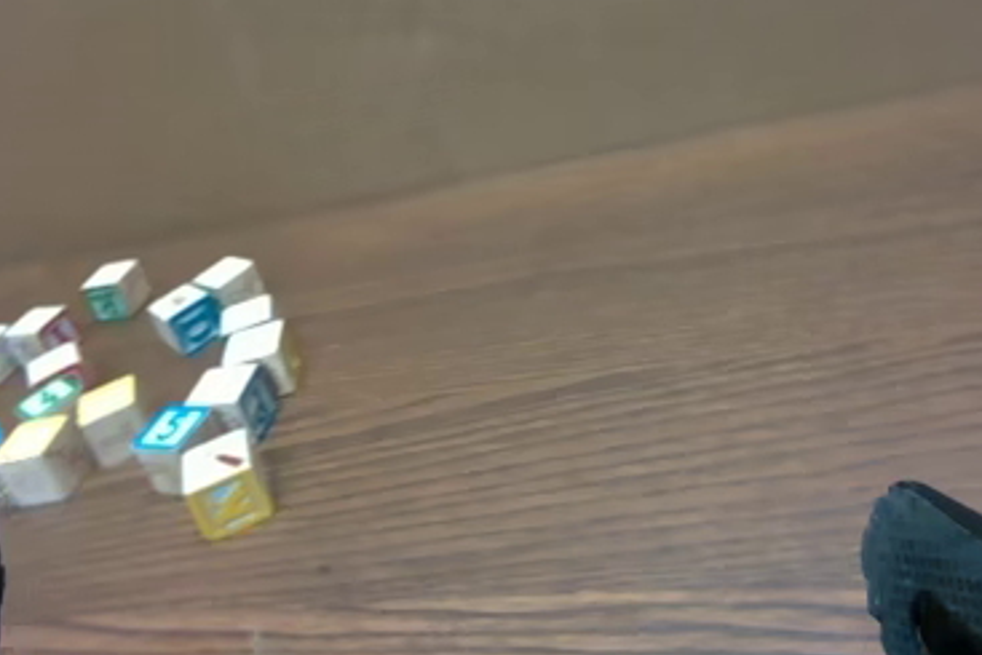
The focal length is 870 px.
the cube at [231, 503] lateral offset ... 97 millimeters to the left.
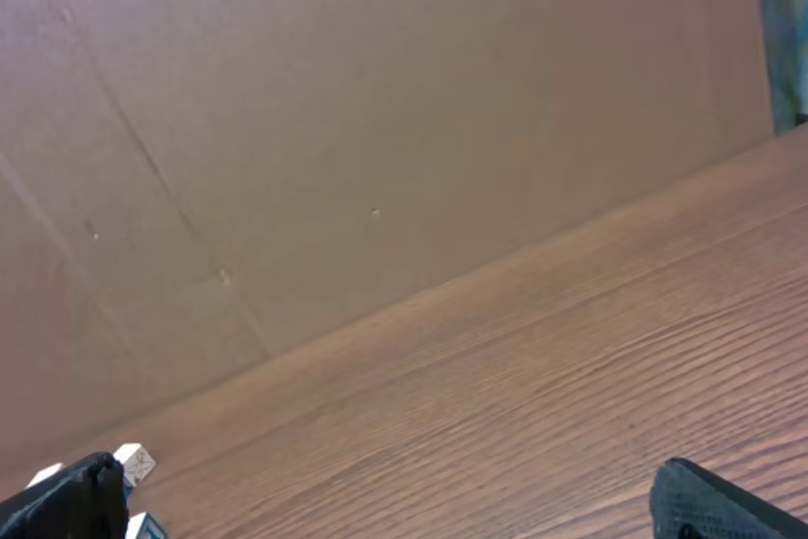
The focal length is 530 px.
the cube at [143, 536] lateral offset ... 199 millimeters to the left.
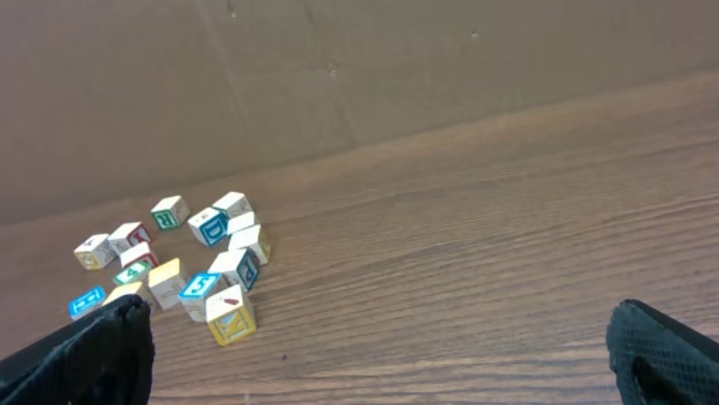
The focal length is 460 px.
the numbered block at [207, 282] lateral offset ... 164 millimeters to the left.
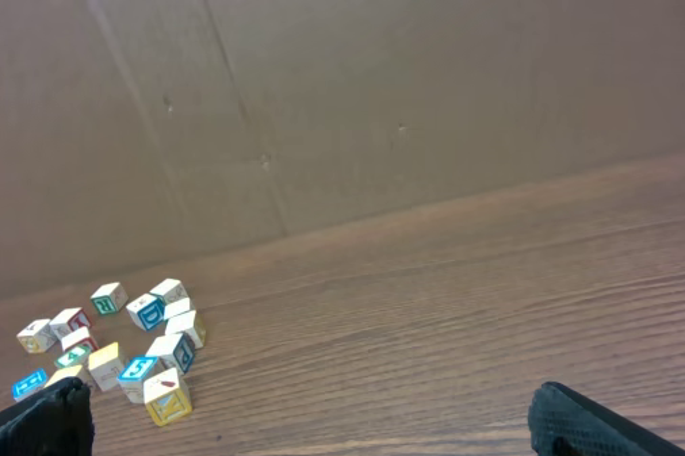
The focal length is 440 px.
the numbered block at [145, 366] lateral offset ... 164 millimeters to the left.
